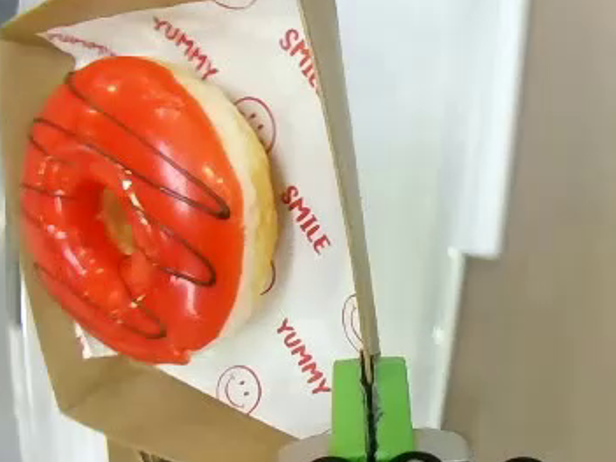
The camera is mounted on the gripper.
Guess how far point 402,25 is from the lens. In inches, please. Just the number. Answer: 11.2
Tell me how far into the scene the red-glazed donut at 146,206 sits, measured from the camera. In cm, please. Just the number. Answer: 15.8
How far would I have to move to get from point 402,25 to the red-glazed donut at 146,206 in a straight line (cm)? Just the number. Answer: 17.8
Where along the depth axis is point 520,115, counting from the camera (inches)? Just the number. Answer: 10.8
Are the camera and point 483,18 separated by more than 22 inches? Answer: no
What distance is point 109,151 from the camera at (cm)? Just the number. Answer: 16.1
